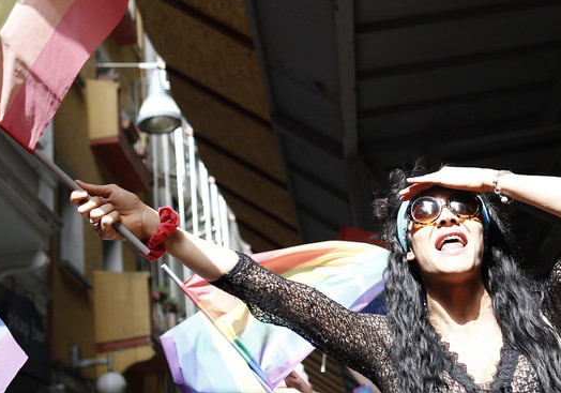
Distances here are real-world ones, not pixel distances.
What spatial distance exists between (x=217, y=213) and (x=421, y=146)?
18113 millimetres

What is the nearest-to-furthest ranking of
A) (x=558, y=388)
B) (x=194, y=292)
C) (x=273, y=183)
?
(x=558, y=388) → (x=194, y=292) → (x=273, y=183)

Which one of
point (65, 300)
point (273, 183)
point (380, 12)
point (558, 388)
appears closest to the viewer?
point (558, 388)

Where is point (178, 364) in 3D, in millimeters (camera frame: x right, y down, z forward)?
(-648, 1063, 5538)

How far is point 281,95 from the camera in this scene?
8316 millimetres

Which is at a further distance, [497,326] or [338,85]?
[338,85]

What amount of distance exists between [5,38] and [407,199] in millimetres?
1456

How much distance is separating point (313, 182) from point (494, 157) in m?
2.22

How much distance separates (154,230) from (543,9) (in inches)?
197

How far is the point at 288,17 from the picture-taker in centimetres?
677

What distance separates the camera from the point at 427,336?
2459 mm

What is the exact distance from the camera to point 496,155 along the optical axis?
8.78m

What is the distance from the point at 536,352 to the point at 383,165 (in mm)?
6499

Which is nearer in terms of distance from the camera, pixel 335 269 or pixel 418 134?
pixel 335 269

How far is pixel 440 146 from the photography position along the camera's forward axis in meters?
8.39

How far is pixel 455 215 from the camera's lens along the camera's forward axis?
2525 millimetres

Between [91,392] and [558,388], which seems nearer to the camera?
[558,388]

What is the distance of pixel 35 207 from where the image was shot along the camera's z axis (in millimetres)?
9922

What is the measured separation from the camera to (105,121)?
15.8 meters

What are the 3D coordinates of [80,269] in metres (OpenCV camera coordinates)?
(-3.28, 1.20, 14.24)

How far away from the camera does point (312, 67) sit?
7.29 m

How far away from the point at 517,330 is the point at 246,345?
272cm

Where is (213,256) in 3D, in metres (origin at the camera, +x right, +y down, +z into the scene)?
(-0.19, 0.17, 2.50)
